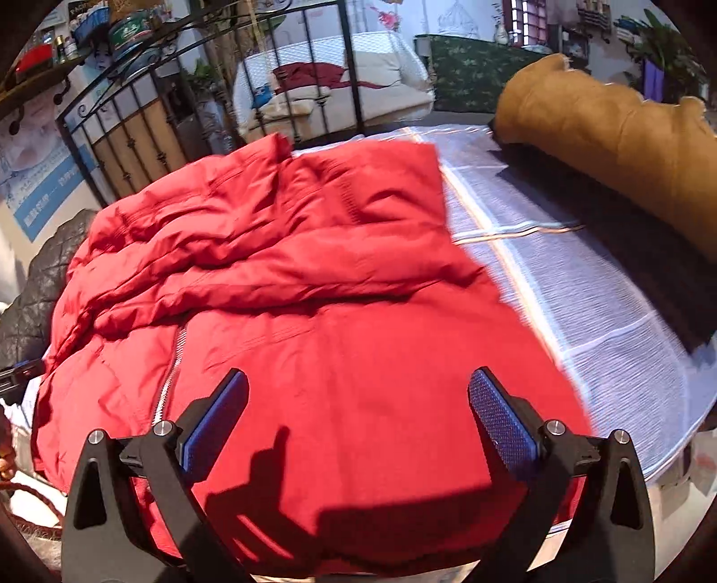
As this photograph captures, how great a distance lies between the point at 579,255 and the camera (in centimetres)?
23.7

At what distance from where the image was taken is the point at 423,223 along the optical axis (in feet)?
0.67

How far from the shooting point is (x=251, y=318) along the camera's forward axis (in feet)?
0.70

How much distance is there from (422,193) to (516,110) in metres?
0.22

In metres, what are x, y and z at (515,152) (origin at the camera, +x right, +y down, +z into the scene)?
(0.280, -0.249, 0.387)

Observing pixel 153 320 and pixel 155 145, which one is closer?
pixel 153 320

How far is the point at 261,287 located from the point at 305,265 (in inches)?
1.58

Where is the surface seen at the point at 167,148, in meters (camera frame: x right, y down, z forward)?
(-0.755, -0.576, 0.798)

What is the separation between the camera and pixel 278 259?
0.21 metres

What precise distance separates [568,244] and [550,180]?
14.0 cm

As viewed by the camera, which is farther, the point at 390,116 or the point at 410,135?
the point at 390,116

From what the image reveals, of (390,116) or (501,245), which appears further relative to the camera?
(390,116)

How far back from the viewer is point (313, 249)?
0.672 feet

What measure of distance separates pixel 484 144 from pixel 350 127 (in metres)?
1.14

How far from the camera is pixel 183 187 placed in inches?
10.39

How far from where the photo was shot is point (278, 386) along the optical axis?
0.550 ft

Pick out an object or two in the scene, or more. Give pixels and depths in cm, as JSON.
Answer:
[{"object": "lilac bedspread", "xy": [583, 277], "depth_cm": 22.0}]

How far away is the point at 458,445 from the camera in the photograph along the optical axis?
0.376ft
